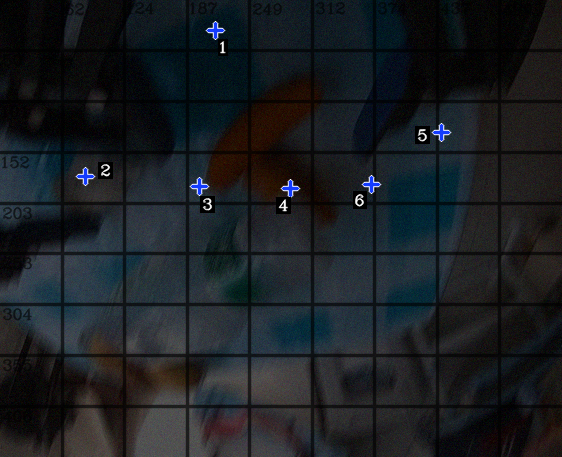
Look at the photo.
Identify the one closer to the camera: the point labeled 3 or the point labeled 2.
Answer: point labeled 2
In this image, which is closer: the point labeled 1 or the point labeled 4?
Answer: point labeled 1
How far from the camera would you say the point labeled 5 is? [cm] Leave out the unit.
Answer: 13.0
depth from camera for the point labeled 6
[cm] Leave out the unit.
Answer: 15.0
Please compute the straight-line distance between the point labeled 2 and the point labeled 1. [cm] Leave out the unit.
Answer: 9.2
